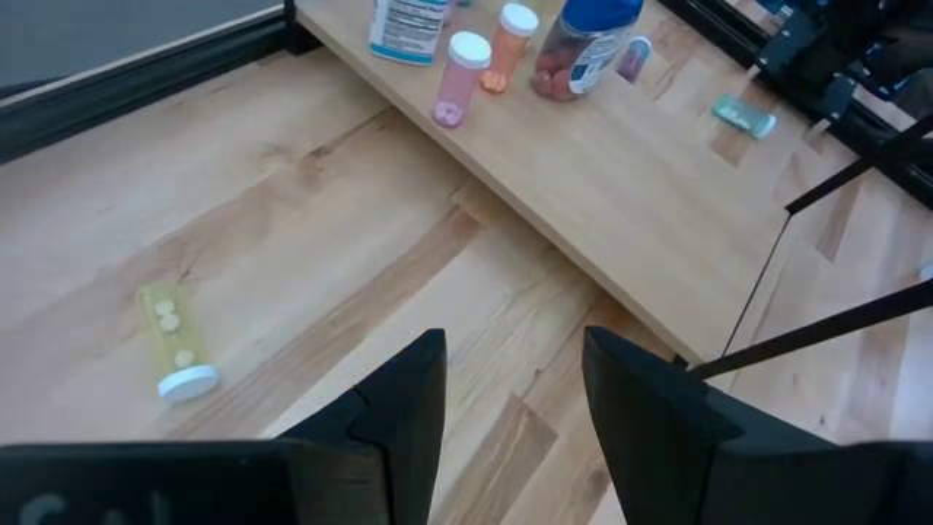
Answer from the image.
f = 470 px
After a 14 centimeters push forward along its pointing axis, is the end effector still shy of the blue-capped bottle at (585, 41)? Yes.
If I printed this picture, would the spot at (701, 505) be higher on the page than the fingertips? No.
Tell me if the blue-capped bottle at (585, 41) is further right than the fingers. Yes.
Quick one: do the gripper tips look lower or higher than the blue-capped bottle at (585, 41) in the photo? Lower.
